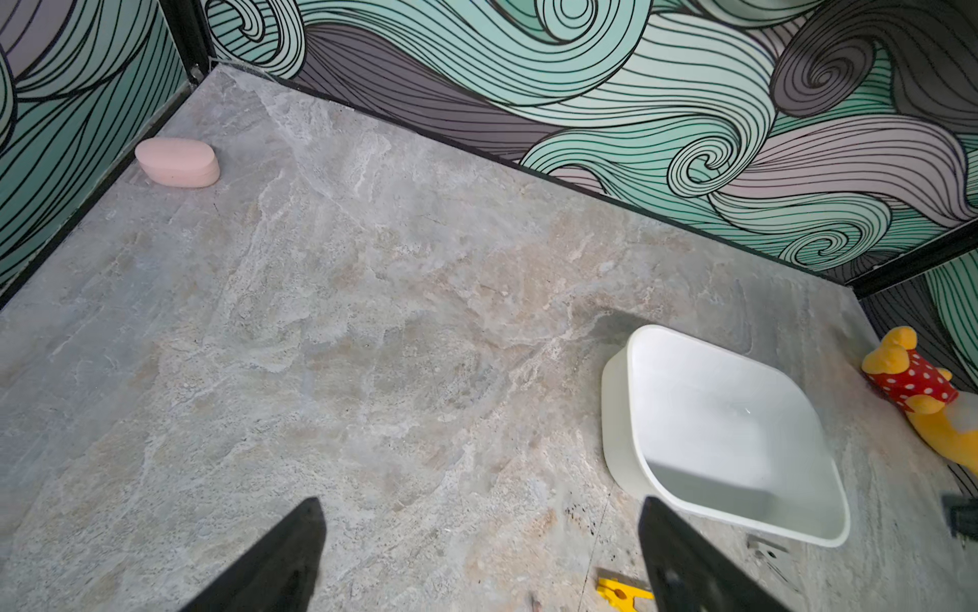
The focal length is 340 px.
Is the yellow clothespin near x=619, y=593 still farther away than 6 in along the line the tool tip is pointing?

nope

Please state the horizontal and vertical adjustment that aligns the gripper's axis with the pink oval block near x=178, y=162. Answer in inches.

left: 11.3 in and up: 2.4 in

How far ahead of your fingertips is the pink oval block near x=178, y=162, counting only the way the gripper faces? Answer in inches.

approx. 11.3 in

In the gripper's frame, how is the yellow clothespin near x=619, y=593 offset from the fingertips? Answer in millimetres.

right: 117 mm, down: 244 mm and forward: 97 mm

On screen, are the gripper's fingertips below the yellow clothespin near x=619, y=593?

nope

